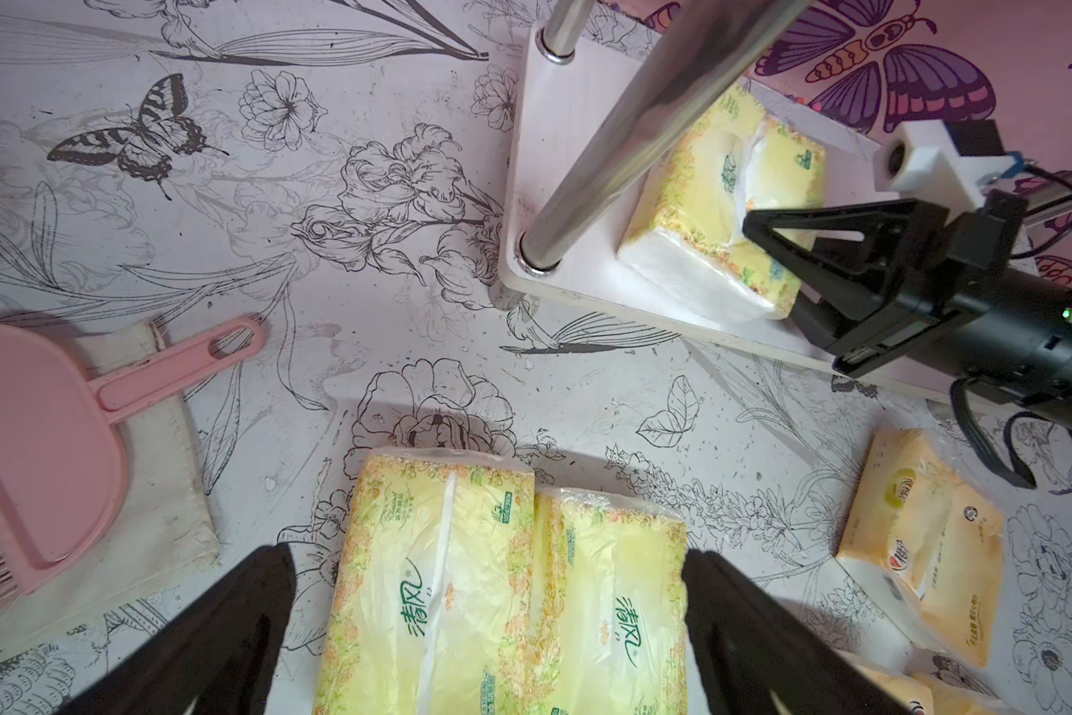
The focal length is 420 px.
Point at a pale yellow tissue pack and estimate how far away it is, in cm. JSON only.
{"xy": [919, 553], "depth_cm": 30.6}
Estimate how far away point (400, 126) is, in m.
0.319
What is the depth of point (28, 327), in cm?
21.9
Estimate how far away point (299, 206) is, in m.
0.278
